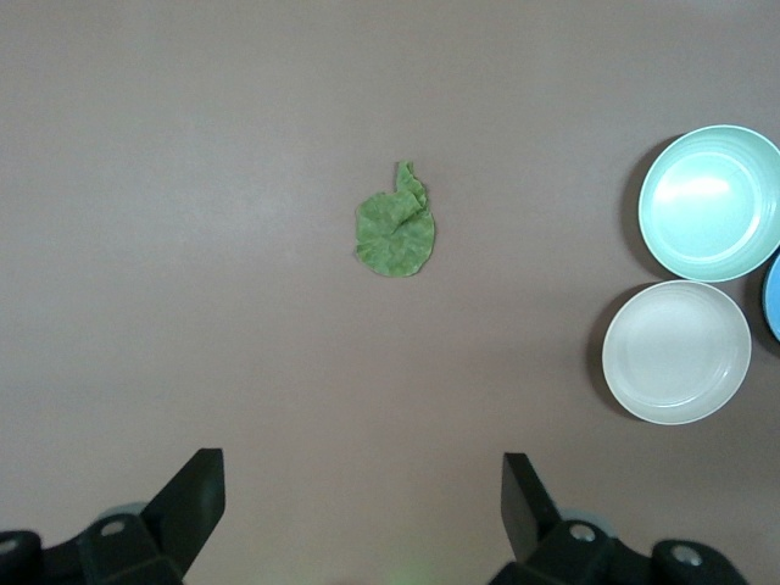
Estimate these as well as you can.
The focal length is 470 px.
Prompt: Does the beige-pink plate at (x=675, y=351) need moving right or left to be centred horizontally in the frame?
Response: Left.

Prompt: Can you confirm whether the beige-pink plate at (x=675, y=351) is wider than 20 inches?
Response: No.

